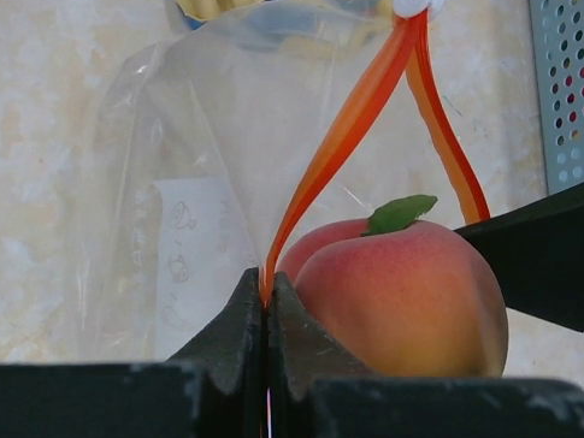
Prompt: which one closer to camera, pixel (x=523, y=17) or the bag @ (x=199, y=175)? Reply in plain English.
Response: The nearer one is the bag @ (x=199, y=175).

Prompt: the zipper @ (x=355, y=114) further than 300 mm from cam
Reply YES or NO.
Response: NO

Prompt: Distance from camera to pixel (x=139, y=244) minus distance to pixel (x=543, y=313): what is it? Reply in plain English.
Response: Pixel (x=139, y=244) is farther by 164 mm.

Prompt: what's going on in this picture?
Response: a dark gripper is by a peach at the opening of a clear plastic bag with an orange zipper, lying on a pale mottled surface.

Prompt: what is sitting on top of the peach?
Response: there's a leaf on top of the peach.

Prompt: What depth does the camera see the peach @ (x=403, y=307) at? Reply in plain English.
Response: It's 125 mm away.

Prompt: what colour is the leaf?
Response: the leaf is green.

